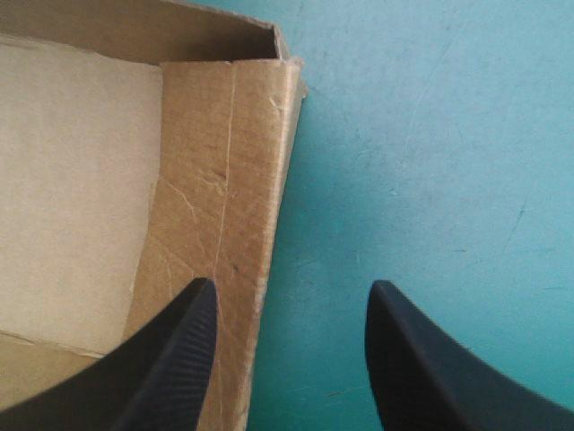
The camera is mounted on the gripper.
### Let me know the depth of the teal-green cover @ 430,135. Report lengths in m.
0.242m or so.

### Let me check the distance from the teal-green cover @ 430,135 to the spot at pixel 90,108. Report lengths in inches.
About 7.4in, straight-line.

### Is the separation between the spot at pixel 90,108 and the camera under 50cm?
yes

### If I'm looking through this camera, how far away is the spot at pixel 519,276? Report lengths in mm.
It's about 244mm away.

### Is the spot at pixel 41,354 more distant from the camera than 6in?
yes

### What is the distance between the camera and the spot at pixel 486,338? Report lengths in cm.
I'd estimate 24.9cm.

